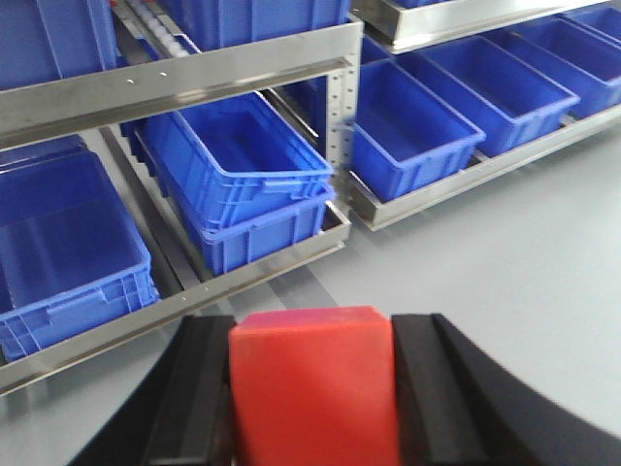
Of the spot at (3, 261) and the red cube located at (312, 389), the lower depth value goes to the red cube located at (312, 389).
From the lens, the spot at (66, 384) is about 120 cm away.
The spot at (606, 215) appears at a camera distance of 174 cm.
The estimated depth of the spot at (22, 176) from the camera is 119 cm.
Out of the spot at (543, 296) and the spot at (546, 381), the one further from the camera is the spot at (543, 296).
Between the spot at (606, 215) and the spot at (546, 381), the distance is 83 cm.
